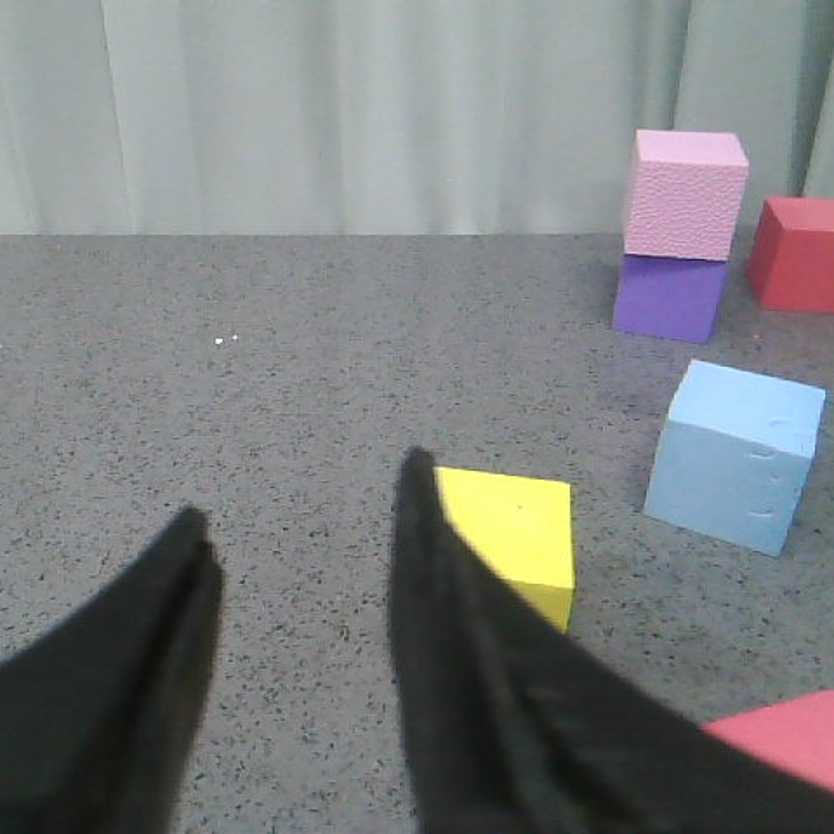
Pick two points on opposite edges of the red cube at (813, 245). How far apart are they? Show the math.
Actual size ≈ 7.7 cm
Endpoints: (808, 309), (817, 198)
Size in the image = sqrt((817 - 808)^2 + (309 - 198)^2) = 111 px
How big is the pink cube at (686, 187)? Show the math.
Actual size ≈ 7.9 cm
Endpoints: (681, 257), (691, 133)
Size in the image = sqrt((691 - 681)^2 + (257 - 133)^2) = 124 px
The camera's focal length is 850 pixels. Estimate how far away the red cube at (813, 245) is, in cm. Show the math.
Distance = focal length * actual size / size in the image = 850 * 7.7 / 111 = 59.0 cm
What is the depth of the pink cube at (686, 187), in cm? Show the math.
Distance = focal length * actual size / size in the image = 850 * 7.9 / 124 = 54.2 cm
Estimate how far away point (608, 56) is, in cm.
64.4
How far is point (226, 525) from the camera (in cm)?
42.6
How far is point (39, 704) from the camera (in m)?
0.069
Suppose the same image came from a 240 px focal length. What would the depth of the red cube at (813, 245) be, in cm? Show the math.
Distance = focal length * actual size / size in the image = 240 * 7.7 / 111 = 16.6 cm
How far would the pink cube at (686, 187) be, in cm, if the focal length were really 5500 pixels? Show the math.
Distance = focal length * actual size / size in the image = 5500 * 7.9 / 124 = 350.4 cm
